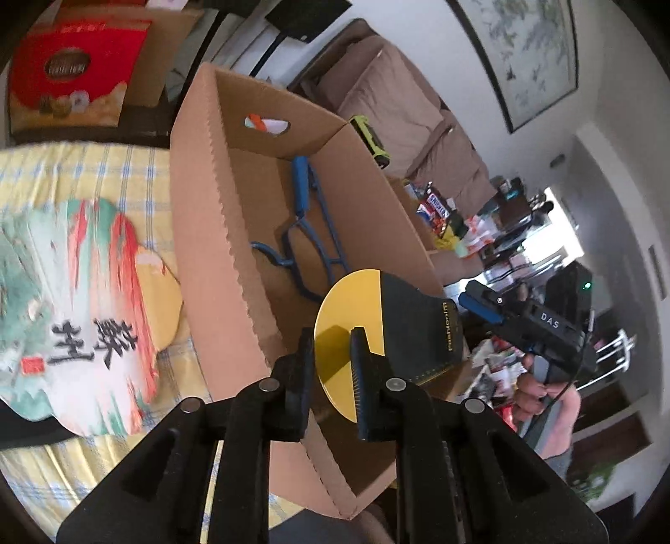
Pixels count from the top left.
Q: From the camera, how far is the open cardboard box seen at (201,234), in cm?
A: Approximately 15.0 cm
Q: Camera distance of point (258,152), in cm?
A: Approximately 34.1 cm
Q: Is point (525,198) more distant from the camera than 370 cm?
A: Nope
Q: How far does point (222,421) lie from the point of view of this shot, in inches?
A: Approximately 2.5 in
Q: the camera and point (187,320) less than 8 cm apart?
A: Nope
